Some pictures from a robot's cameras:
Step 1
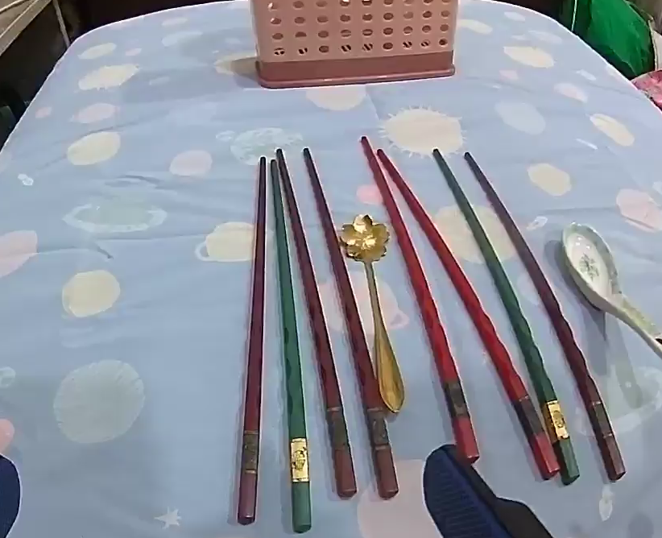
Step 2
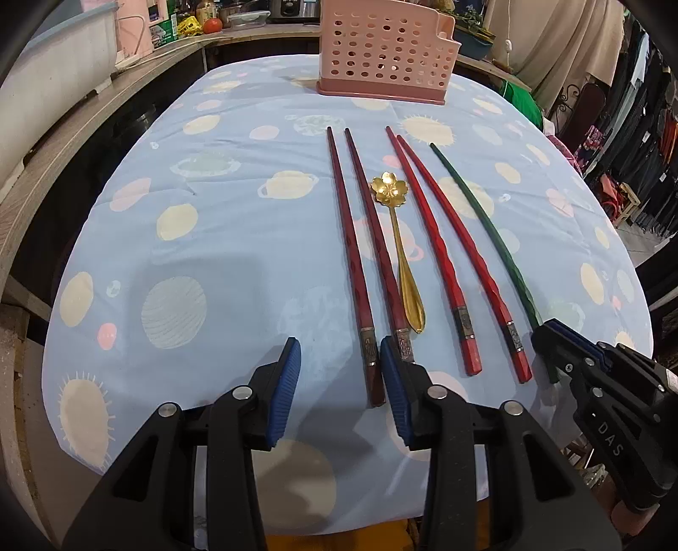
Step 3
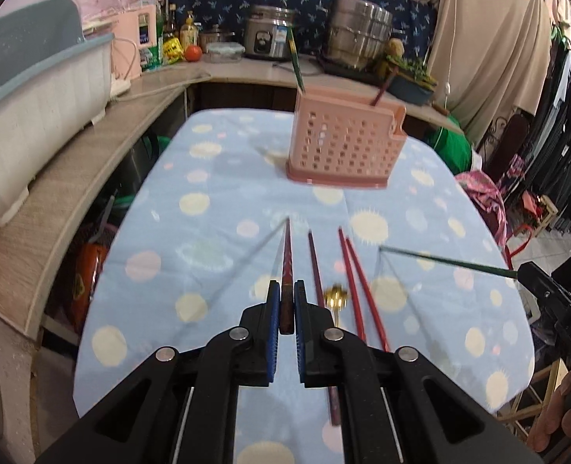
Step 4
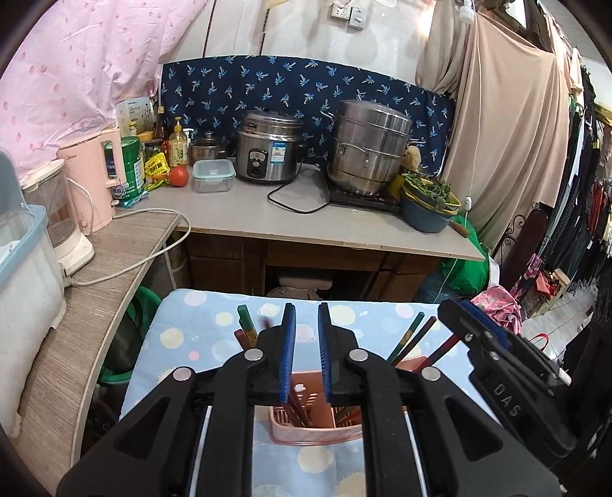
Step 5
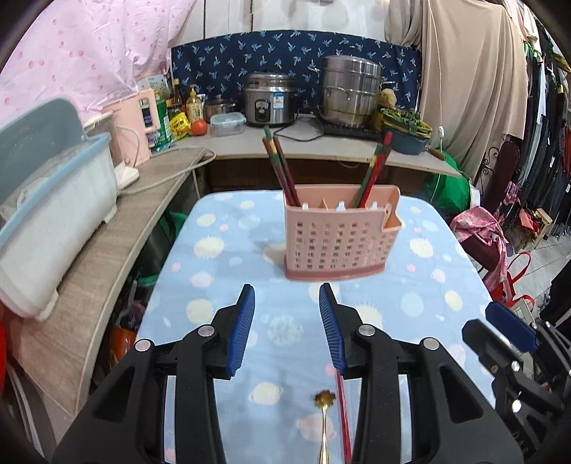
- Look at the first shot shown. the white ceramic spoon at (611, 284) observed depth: 26.9 centimeters.
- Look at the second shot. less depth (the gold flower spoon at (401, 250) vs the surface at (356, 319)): The surface at (356, 319).
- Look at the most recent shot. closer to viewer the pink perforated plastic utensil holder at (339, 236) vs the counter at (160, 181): The pink perforated plastic utensil holder.
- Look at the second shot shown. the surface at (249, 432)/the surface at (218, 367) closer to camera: The surface at (249, 432).
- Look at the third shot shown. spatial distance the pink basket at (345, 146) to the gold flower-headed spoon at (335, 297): 21.9 centimeters.
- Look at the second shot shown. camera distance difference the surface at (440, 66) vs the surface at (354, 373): 12.3 centimeters.
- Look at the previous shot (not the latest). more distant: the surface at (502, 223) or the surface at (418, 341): The surface at (502, 223).
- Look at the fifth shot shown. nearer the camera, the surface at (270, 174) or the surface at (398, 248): The surface at (398, 248).
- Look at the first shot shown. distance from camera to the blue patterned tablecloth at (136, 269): 26.9 centimeters.
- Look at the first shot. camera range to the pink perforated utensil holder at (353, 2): 36.6 centimeters.
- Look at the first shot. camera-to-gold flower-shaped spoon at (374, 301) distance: 25.9 centimeters.
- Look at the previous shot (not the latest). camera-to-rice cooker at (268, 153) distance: 75.6 centimeters.
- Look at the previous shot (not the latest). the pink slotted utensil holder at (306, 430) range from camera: 16.4 centimeters.
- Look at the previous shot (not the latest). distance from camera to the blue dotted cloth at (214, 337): 37.3 centimeters.
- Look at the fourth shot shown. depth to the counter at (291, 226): 64.4 centimeters.
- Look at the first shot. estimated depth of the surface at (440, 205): 31.2 centimeters.
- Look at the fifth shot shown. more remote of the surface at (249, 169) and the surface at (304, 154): The surface at (249, 169).
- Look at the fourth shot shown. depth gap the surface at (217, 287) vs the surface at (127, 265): 48.5 centimeters.
